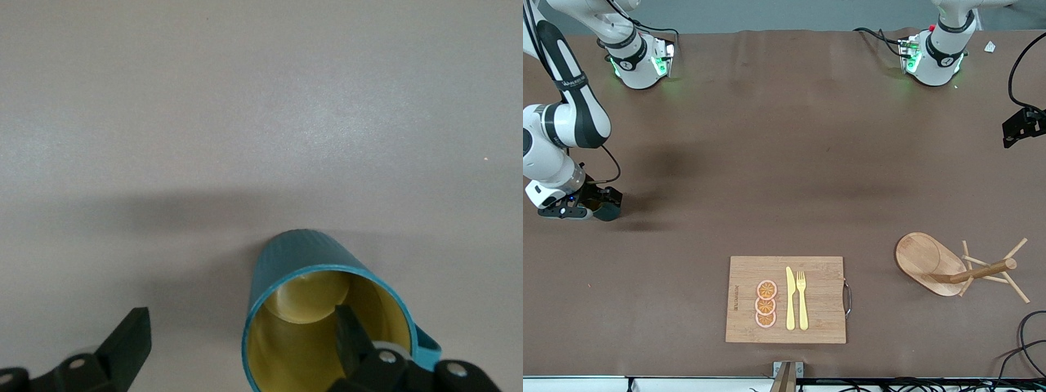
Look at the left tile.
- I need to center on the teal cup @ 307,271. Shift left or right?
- Right
